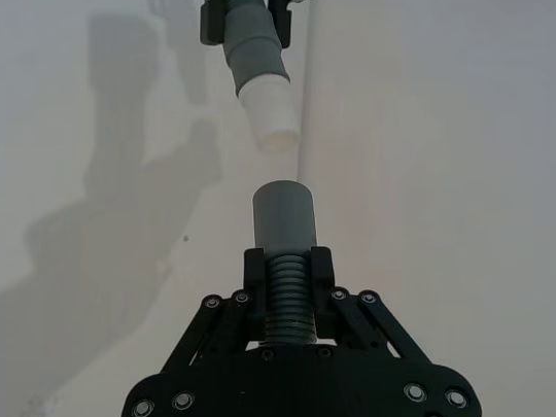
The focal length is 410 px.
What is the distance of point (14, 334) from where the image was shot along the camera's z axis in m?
0.270

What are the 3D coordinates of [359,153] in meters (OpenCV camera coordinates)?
(0.096, -0.064, 0.481)

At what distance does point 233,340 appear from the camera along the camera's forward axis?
13.7cm

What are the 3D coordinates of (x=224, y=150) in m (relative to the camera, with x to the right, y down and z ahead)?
(-0.052, -0.056, 0.395)

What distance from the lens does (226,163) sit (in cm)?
39.6

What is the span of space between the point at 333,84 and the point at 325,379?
0.418 metres

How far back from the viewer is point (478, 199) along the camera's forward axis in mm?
375

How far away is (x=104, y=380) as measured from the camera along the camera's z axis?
1.013 ft

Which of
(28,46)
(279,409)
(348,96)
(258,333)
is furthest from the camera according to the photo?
(348,96)

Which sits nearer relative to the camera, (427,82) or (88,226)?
(88,226)

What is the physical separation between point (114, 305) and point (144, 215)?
78 millimetres

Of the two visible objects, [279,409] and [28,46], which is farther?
[28,46]

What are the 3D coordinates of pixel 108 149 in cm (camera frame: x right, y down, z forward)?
(-13.9, -4.8, 32.8)

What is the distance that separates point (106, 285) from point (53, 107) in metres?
0.143

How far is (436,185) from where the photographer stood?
41.0cm

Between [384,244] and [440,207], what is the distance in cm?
7.2

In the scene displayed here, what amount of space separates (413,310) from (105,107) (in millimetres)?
340

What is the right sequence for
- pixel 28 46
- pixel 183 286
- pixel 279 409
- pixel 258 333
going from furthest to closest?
pixel 183 286, pixel 28 46, pixel 258 333, pixel 279 409

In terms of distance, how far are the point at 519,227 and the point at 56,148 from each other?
0.380m

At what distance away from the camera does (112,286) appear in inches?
12.62

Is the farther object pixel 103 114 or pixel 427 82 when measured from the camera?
pixel 427 82

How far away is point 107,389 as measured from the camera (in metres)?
0.310

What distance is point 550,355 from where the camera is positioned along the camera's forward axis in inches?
12.59
